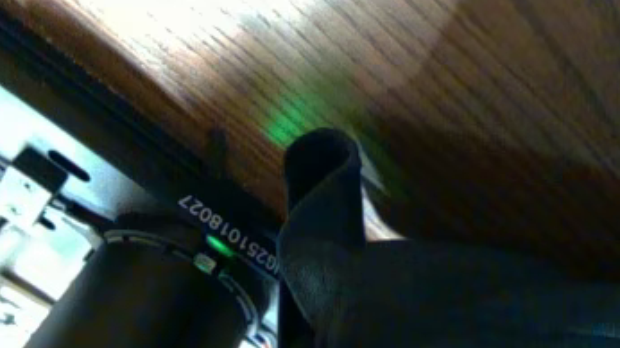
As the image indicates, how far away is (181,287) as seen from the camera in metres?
0.204

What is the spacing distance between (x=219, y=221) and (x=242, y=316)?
37 mm

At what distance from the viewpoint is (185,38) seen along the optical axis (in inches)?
7.30

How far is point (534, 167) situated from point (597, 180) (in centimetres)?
1.9

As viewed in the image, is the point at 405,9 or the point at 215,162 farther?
the point at 215,162

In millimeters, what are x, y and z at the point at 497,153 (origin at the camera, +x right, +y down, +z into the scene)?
(58, -6, 177)

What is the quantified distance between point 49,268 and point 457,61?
6.12 inches

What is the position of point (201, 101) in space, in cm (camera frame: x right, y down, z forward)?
(-3.7, -2.5, 20.1)

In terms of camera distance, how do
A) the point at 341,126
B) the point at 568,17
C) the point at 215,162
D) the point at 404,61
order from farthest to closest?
the point at 215,162 → the point at 341,126 → the point at 404,61 → the point at 568,17

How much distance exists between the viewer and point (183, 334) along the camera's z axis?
8.01 inches

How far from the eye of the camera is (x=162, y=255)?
0.658ft

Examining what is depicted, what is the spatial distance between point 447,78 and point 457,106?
1.0 cm

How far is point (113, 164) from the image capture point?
0.629 ft

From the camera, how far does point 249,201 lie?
221 millimetres

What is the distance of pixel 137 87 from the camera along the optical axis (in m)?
0.206

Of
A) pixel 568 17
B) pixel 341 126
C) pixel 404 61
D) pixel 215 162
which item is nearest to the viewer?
pixel 568 17

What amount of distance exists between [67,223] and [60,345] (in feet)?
0.129

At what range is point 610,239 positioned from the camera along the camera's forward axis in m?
0.185

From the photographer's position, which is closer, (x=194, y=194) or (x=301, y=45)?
(x=301, y=45)

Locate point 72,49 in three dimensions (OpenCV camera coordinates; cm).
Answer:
(-8.2, -4.3, 20.4)

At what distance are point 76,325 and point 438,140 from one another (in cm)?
13.1

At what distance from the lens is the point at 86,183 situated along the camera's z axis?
201 millimetres
